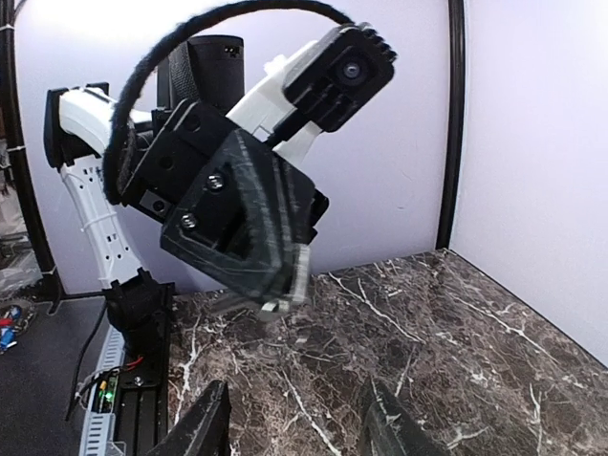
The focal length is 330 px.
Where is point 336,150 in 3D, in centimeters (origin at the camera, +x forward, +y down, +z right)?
(71.0, -17.1, 7.1)

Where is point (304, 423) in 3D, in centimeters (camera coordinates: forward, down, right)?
(38.1, 25.7, 0.2)

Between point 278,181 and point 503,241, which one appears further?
point 503,241

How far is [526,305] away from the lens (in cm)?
60.9

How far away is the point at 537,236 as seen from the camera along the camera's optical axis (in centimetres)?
57.5

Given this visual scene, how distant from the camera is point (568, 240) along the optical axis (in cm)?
49.9

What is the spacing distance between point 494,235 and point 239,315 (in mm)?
611

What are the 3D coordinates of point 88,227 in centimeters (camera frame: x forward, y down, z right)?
(39.6, -0.2, -30.6)

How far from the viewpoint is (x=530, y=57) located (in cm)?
50.7

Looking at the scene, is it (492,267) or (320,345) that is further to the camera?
(492,267)

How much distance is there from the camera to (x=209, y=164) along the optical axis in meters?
0.139

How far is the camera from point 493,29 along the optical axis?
1.885 ft

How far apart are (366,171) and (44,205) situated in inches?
28.78

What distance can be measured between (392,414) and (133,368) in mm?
504

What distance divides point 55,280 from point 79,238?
0.123m

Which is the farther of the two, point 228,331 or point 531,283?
point 531,283

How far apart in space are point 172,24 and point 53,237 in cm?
51.2

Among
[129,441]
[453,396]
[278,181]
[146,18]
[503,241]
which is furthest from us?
[503,241]

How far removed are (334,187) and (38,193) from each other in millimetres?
660

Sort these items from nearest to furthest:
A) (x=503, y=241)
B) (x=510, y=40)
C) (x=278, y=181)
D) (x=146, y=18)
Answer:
(x=278, y=181), (x=146, y=18), (x=510, y=40), (x=503, y=241)

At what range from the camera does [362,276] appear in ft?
2.382

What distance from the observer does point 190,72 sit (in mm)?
195

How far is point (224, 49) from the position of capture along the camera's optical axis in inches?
7.83
